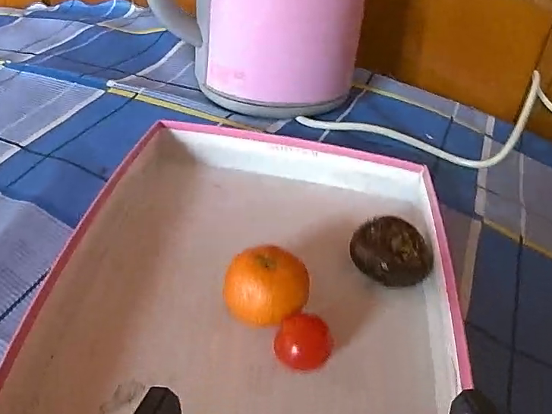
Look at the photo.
the blue plaid cloth observed depth: 0.298 metres
the small red tomato est. width: 0.025 metres
the orange fruit located at (264, 279) breadth: 0.039 metres
